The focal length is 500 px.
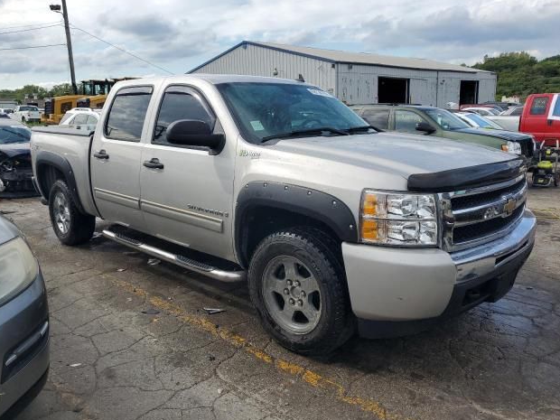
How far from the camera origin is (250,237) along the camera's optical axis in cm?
371

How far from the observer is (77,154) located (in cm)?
537

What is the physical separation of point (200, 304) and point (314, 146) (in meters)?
1.82

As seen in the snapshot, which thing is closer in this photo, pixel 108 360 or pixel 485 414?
pixel 485 414

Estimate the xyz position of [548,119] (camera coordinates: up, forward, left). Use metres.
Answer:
(2.32, 12.90, -6.91)

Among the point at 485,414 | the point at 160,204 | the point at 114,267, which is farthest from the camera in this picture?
the point at 114,267

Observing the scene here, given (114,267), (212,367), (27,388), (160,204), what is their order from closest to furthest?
(27,388) < (212,367) < (160,204) < (114,267)

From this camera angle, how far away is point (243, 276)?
3699 millimetres

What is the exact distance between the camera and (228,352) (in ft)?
11.4

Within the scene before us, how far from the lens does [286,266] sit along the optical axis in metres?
3.34

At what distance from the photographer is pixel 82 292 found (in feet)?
15.4

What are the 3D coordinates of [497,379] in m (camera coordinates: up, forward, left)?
(-1.04, 3.07, -1.33)

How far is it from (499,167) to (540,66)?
250 feet

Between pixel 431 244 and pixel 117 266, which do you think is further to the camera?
pixel 117 266

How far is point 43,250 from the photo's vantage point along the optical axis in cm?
609

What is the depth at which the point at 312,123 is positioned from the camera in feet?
13.4

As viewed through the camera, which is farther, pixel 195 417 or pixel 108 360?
pixel 108 360

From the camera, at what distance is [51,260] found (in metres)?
5.66

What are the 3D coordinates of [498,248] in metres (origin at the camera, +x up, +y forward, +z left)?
(-0.24, 3.05, -1.33)

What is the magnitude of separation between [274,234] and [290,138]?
0.78 meters

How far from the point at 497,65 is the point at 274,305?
85.2 meters

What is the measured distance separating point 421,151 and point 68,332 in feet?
9.60

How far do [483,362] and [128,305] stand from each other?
2845 millimetres
